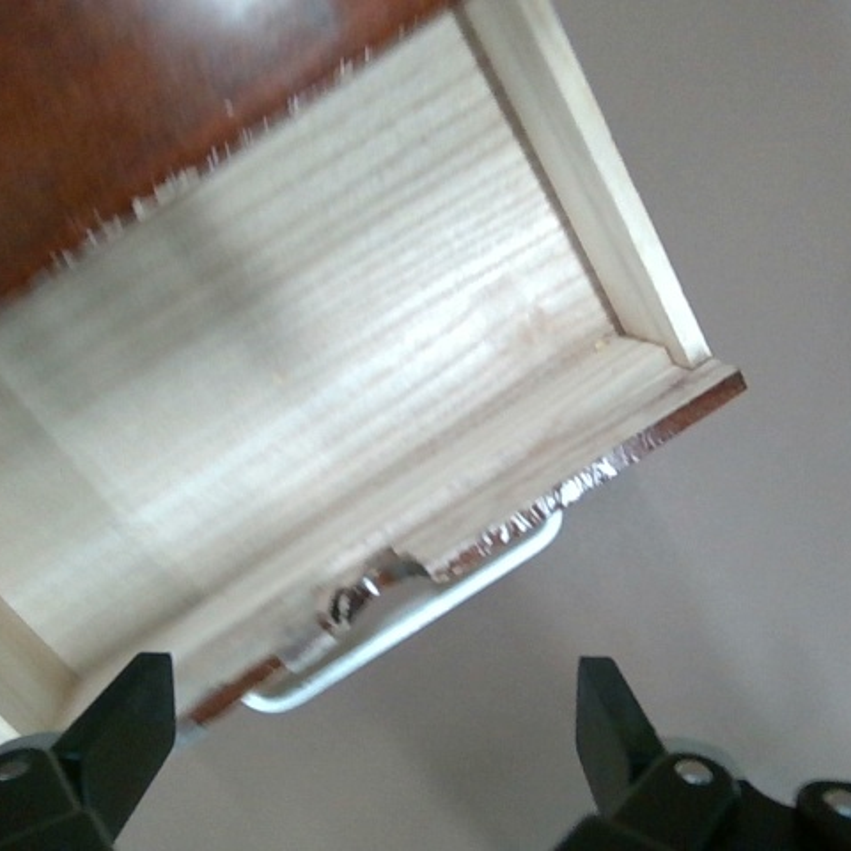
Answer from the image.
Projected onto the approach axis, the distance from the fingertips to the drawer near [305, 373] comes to 144 mm.
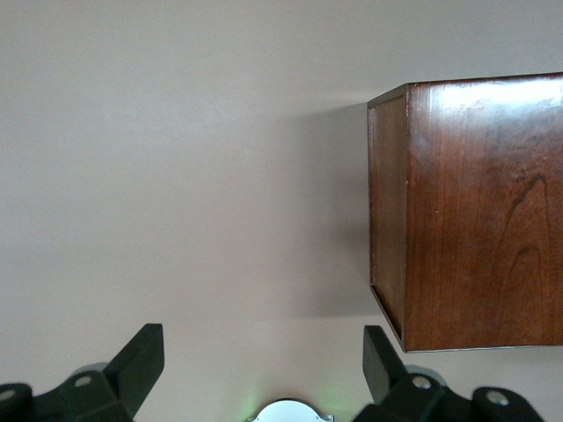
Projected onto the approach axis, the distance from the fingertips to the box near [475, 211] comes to 253 mm.
